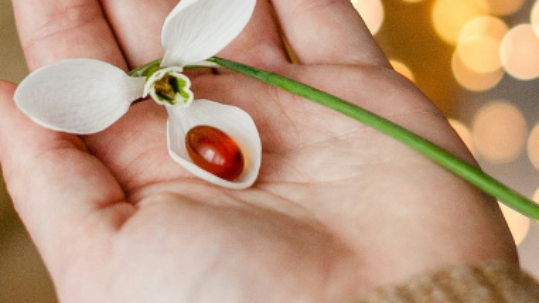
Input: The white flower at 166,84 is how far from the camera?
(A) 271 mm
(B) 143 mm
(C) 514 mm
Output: (C)
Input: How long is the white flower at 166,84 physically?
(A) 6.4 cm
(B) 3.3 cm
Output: (A)
